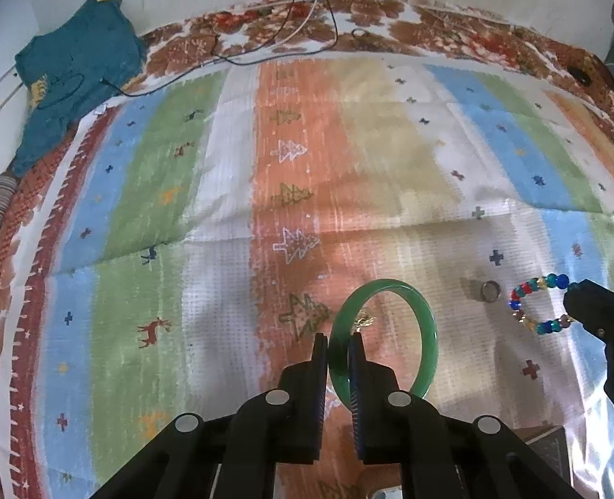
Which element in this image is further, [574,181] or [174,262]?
[574,181]

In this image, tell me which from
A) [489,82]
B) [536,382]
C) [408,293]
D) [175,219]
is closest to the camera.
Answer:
[408,293]

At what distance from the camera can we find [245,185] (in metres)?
0.305

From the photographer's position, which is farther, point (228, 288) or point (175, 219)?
point (175, 219)

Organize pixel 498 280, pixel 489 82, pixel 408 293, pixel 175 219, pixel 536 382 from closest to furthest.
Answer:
1. pixel 408 293
2. pixel 536 382
3. pixel 498 280
4. pixel 175 219
5. pixel 489 82

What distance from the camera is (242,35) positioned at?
1.782 ft

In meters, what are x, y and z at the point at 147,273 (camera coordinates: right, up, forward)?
(-0.156, -0.020, 0.254)

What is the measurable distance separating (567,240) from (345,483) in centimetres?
34.9

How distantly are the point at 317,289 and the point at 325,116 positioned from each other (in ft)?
0.799

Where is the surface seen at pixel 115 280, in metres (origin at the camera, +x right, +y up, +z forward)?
(-0.199, -0.028, 0.254)

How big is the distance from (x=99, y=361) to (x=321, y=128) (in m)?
0.362

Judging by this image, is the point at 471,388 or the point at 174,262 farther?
the point at 174,262

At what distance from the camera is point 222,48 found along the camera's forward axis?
52.5cm

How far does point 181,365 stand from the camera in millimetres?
209

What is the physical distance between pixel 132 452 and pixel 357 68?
602 millimetres

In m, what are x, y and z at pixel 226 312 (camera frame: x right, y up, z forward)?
(-0.068, -0.051, 0.231)

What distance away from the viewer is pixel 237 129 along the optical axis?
1.169ft

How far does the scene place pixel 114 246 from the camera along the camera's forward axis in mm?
276

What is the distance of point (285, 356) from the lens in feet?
0.690

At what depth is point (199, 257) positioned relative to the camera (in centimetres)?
25.8

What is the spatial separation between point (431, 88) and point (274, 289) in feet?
1.377

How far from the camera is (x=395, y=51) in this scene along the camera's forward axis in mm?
495

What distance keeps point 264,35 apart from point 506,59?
615mm
